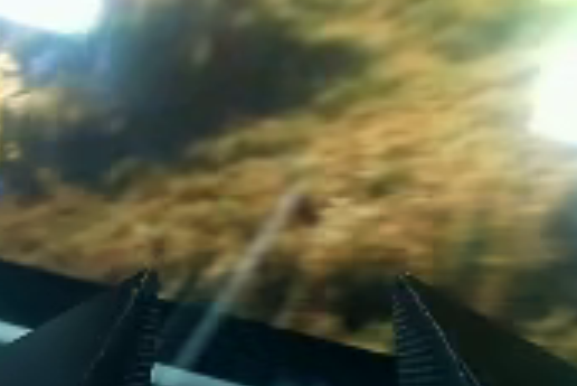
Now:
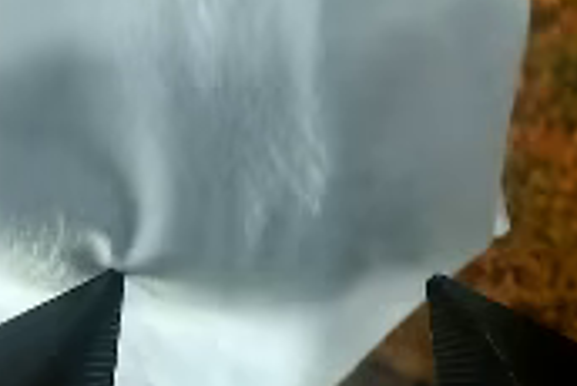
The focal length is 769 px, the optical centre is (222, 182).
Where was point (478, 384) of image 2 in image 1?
on the gripper
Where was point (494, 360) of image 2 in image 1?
on the gripper
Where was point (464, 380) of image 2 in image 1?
on the gripper
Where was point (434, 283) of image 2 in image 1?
on the gripper
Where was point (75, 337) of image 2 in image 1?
on the gripper
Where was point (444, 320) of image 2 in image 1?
on the gripper
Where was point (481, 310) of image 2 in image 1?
on the gripper
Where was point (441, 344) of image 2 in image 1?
on the gripper
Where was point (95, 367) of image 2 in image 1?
on the gripper
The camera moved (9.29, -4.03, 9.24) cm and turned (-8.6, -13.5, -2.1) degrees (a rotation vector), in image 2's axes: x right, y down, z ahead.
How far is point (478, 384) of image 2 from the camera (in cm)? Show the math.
In image 1: it moves with the camera, so can't triangulate
Depth ~ 13.8 cm
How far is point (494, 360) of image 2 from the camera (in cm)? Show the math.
In image 1: it moves with the camera, so can't triangulate
Depth ~ 13.0 cm
